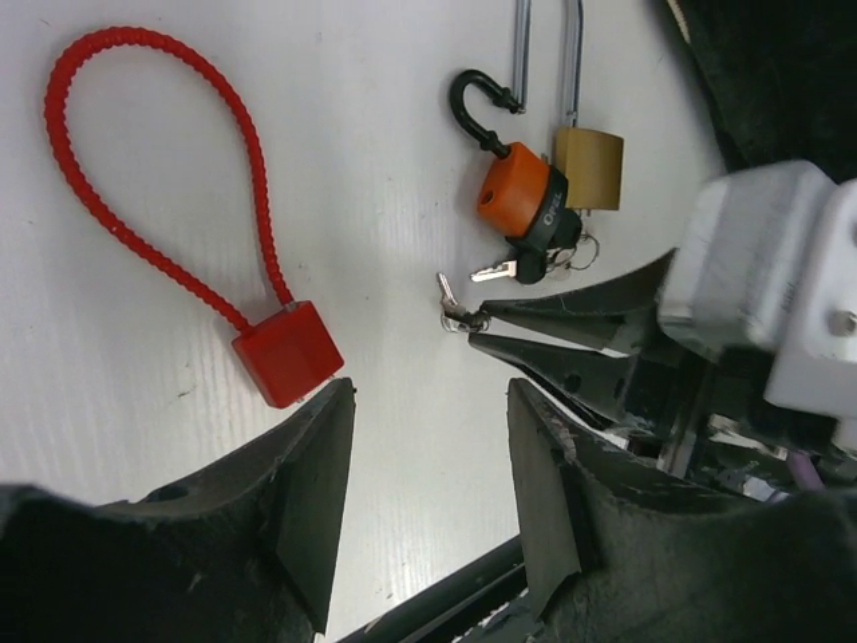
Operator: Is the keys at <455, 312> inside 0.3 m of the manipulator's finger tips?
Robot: Yes.
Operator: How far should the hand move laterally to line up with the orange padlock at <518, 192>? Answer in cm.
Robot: Right by 4.5 cm.
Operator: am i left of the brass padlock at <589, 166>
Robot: Yes.
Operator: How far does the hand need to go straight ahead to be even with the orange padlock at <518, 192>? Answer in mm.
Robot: 136 mm.
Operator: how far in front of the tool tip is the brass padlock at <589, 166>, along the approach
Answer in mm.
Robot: 181 mm.
